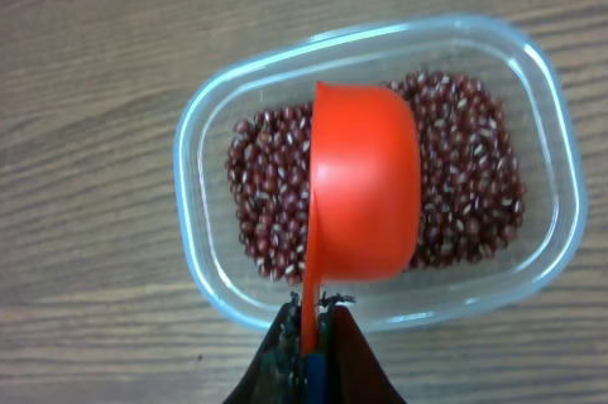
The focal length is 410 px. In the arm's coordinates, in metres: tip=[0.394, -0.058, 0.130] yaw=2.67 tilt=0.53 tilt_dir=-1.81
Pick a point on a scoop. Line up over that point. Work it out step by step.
Scoop: pixel (363, 162)
Where the gripper would land: (359, 257)
Error right in the picture ≈ 0.009 m
Error up in the picture ≈ 0.038 m
Picture right, in the arm's axes = (cos(yaw), sin(yaw)) = (cos(2.67), sin(2.67)) = (-0.891, 0.454)
Picture up, in the arm's axes = (-sin(yaw), cos(yaw)) = (-0.454, -0.891)
Move = error right × picture right + error up × picture up = 0.009 × (-0.891, 0.454) + 0.038 × (-0.454, -0.891) = (-0.025, -0.030) m
Target = tip + move = (0.394, -0.058) + (-0.025, -0.030) = (0.369, -0.088) m
Distance to move = √((-0.025)² + (-0.030)²) = 0.039 m
Lined up already (within 0.02 m)? 0.039 ≥ 0.02, so no
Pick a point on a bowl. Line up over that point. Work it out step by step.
Bowl: pixel (462, 43)
Where the gripper would land: (359, 257)
Error right in the picture ≈ 0.046 m
Error up in the picture ≈ 0.095 m
Picture right, in the arm's axes = (cos(yaw), sin(yaw)) = (cos(2.67), sin(2.67)) = (-0.891, 0.454)
Picture up, in the arm's axes = (-sin(yaw), cos(yaw)) = (-0.454, -0.891)
Move = error right × picture right + error up × picture up = 0.046 × (-0.891, 0.454) + 0.095 × (-0.454, -0.891) = (-0.084, -0.064) m
Target = tip + move = (0.394, -0.058) + (-0.084, -0.064) = (0.310, -0.122) m
Distance to move = √((-0.084)² + (-0.064)²) = 0.106 m
Lined up already (within 0.02 m)? 0.106 ≥ 0.02, so no
